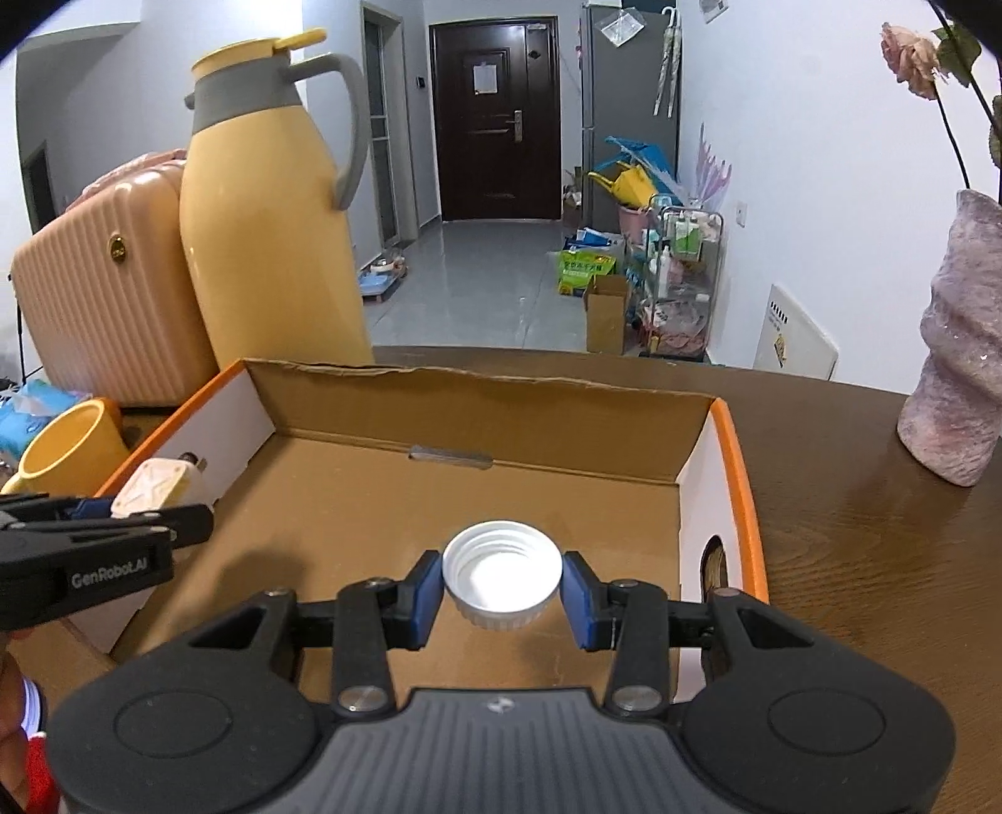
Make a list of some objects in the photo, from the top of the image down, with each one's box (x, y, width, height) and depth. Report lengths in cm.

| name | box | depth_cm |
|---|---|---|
| gray refrigerator | [581, 6, 100, 226] | 194.7 |
| dark brown door | [431, 18, 130, 202] | 327.5 |
| yellow thermos jug | [180, 29, 193, 339] | 25.9 |
| metal storage cart | [632, 205, 92, 157] | 169.8 |
| small brown cardboard box | [585, 275, 45, 80] | 183.9 |
| open cardboard box | [16, 361, 751, 343] | 30.1 |

